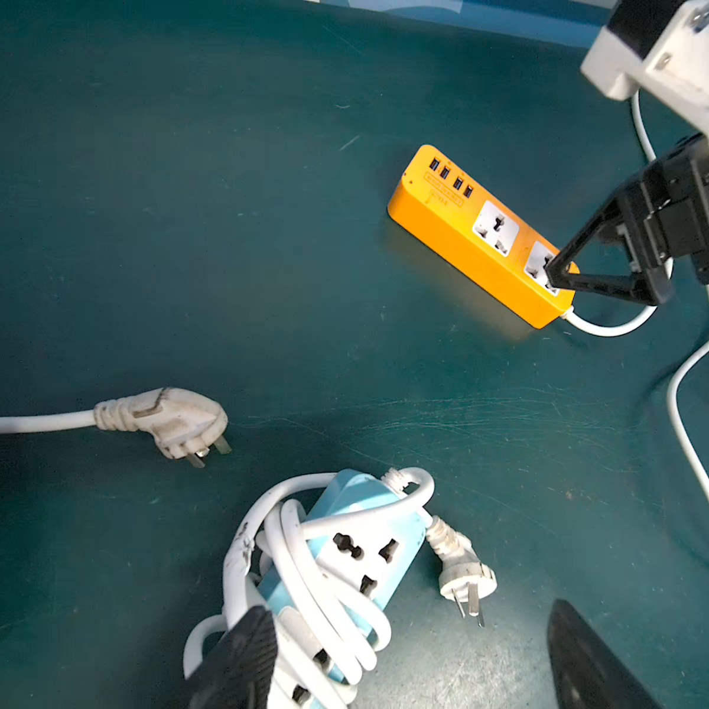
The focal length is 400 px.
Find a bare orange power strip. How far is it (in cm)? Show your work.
Location: (453, 215)
Edges: (402, 174), (571, 303)
Size in pixels = √((571 − 402)² + (303 − 174)²) = 213 px
True size ≈ 15.4 cm
Distance = focal length × true size ÷ size in pixels = 400 × 15.4 ÷ 213 = 28.9 cm
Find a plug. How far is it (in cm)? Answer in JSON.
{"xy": [181, 417], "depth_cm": 19.1}
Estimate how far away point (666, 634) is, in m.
0.305
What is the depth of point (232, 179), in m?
0.262
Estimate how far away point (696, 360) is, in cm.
38.6
